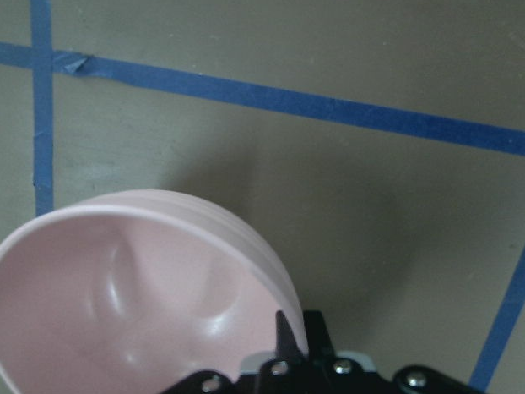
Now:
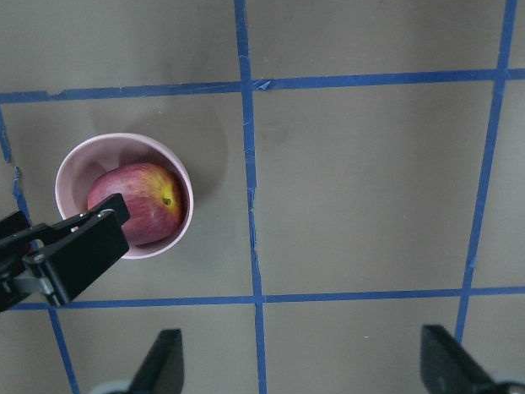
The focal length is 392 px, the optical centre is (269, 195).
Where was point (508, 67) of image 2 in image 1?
out of view
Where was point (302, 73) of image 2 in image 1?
[151, 58]
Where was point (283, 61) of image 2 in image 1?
[114, 23]
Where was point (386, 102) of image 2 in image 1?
[314, 155]
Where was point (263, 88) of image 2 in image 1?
[73, 70]
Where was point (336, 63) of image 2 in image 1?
[221, 52]
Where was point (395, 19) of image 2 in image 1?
out of view
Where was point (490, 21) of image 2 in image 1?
out of view
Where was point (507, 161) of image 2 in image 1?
out of view
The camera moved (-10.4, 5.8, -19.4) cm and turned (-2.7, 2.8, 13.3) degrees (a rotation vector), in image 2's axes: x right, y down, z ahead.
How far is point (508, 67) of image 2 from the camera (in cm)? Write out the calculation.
In image 1: out of view, so can't triangulate
Depth by eye ≈ 35.6 cm
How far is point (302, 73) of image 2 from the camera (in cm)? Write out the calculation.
In image 1: (151, 58)
Lens distortion: small
Corrected for the turn = (151, 58) rotated by (2.7, -2.8, -13.3) degrees = (96, 69)
Disparity in x = 96 − 302 = -206 px
Pixels from centre = 96 − 269 = -173 px
Depth = (focal length × move right − pixels from centre × move ahead) / disparity = (392 × (-10.4) − (-173) × (-19.4)) / (-206) = (-4076.8 − 3356.2) / (-206) = -7433 / (-206) = 36.1 cm
